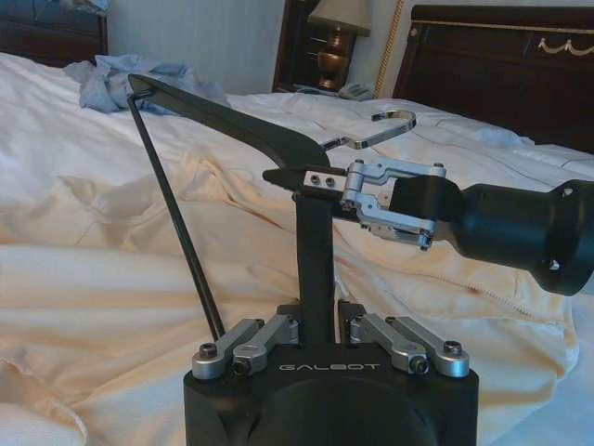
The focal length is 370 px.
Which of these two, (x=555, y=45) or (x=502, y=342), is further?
(x=555, y=45)

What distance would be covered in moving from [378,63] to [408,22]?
30.8cm

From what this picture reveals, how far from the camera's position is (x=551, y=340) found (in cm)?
36.6

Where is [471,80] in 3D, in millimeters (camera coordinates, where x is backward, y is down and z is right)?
(-1872, -765, 885)

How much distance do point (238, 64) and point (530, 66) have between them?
8.155 feet

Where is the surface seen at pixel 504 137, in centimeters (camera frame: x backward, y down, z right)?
(-158.7, -39.7, 89.6)

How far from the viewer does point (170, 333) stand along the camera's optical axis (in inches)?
11.30

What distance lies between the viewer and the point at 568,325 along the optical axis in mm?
391

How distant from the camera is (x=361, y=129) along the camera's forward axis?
1141 mm

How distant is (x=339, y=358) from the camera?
13.4cm

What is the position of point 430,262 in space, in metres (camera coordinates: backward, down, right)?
(-0.467, 0.043, 0.168)

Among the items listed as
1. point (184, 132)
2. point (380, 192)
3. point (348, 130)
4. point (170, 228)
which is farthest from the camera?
point (348, 130)

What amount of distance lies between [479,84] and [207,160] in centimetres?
174.1

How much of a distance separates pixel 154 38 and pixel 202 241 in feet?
10.309

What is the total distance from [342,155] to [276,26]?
9.989 feet

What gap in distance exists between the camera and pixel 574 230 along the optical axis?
19.5cm

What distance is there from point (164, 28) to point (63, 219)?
3139mm

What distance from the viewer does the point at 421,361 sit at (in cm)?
12.5

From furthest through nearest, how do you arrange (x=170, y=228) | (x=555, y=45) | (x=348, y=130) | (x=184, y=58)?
(x=184, y=58), (x=555, y=45), (x=348, y=130), (x=170, y=228)

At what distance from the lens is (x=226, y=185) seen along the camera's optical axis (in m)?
0.555

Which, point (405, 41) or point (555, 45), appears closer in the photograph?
point (555, 45)

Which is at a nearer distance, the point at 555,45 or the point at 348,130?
the point at 348,130

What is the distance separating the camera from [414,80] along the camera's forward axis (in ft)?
7.084
